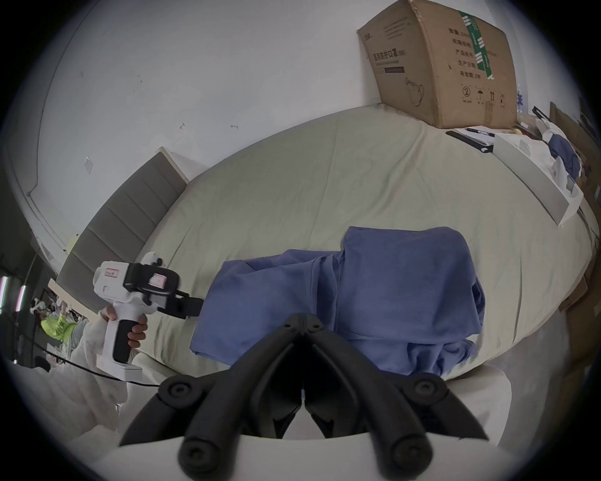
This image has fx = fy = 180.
**Question:** Estimate the real-world distance between the surface at (438, 148) and the surface at (280, 173).
A: 706 millimetres B: 465 millimetres
**Answer:** B

**Question:** Which is closer to the camera if you compare the surface at (280, 173) and the surface at (377, 310)?
A: the surface at (377, 310) B: the surface at (280, 173)
**Answer:** A

**Question:** Which one's nearer, the surface at (409, 314) or the surface at (438, 148)?
A: the surface at (409, 314) B: the surface at (438, 148)
**Answer:** A

**Question:** Can you tell if the surface at (331, 279) is closer to the camera than the surface at (208, 162)?
A: No B: Yes
**Answer:** B

**Question:** the depth at the surface at (295, 235)?
A: 501 millimetres B: 321 millimetres C: 783 millimetres D: 206 millimetres
**Answer:** B

**Question:** Q: distance between the surface at (409, 314) and the surface at (331, 279)?
A: 389 millimetres B: 196 millimetres C: 99 millimetres
**Answer:** C

**Question:** The surface at (295, 235) to the surface at (208, 162), how far?
A: 751 millimetres B: 1190 millimetres
**Answer:** B

